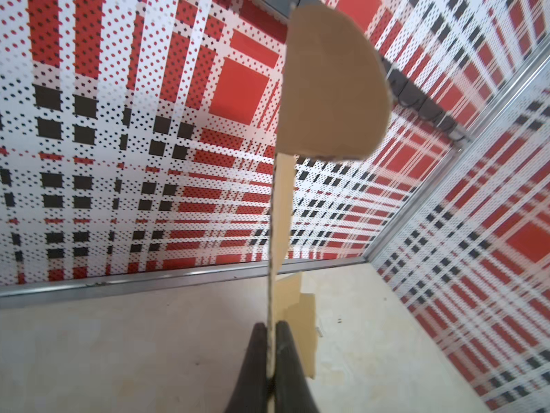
Seen from the camera, which is farther off, the surface at (x=166, y=159) or the surface at (x=489, y=53)?
(1) the surface at (x=166, y=159)
(2) the surface at (x=489, y=53)
Answer:
2
Kindly provide the distance between the surface at (x=489, y=53) and the surface at (x=437, y=158).
(1) 0.255 m
(2) 0.143 m
Answer:
1
Which of the surface at (x=437, y=158) or the surface at (x=180, y=355) is the shorter distance from the camera?
(1) the surface at (x=437, y=158)
(2) the surface at (x=180, y=355)
Answer:
2
What's the depth of the surface at (x=454, y=349) in this frame?
(1) 3.031 m
(2) 6.386 m
(3) 1.439 m
(4) 0.683 m
Answer:
4
